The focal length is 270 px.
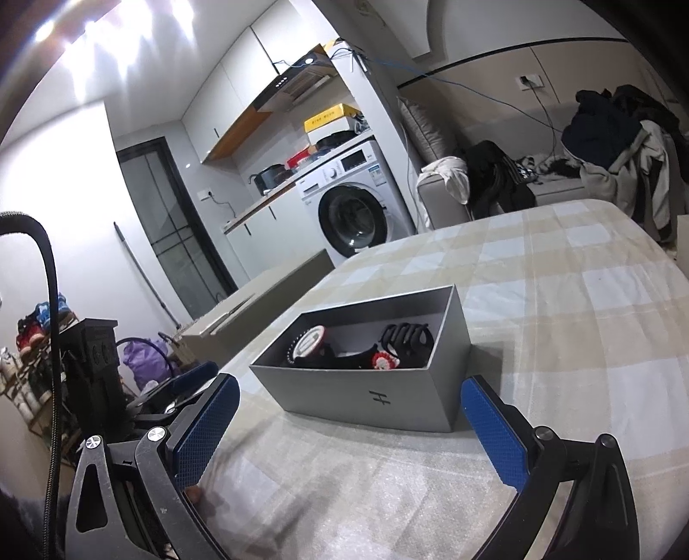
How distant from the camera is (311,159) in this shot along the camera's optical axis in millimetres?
1531

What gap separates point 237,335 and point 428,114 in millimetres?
1388

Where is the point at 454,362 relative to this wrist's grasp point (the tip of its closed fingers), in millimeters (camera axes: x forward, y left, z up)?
(46, -72, -8)

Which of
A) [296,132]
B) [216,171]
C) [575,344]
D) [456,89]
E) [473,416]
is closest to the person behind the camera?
[473,416]

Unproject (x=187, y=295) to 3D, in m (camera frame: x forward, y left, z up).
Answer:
(2.074, 1.490, 0.030)

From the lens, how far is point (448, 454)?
14.3cm

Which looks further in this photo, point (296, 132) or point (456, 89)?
point (296, 132)

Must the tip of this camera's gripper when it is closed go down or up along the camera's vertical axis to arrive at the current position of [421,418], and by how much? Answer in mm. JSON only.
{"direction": "down", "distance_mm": 44}

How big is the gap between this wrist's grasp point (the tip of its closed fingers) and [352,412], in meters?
0.083

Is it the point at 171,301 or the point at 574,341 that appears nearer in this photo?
the point at 574,341

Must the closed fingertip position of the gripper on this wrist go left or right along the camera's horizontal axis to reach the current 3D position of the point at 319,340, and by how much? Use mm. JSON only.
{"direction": "left", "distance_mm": 29}

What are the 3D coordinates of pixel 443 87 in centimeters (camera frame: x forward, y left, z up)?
(124.6, -60.0, 137.9)

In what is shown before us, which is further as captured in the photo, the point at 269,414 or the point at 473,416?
the point at 269,414

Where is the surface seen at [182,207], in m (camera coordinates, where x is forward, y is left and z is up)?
(2.029, 1.593, 0.860)

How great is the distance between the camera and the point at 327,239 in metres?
1.646

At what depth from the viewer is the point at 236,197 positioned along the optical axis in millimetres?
2436

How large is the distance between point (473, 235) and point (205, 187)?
8.447ft

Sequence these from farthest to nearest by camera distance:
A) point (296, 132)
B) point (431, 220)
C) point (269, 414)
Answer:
1. point (296, 132)
2. point (431, 220)
3. point (269, 414)

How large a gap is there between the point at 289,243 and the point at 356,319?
1.853 meters

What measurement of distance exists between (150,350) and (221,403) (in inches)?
54.61

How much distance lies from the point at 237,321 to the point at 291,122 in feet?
6.911

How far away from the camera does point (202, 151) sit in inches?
79.47

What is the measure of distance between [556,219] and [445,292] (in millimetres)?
348

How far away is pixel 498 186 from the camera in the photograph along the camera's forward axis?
949 mm

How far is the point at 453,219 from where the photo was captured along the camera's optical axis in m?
1.043

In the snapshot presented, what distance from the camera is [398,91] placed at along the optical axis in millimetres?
1379

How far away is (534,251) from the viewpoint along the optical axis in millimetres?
310
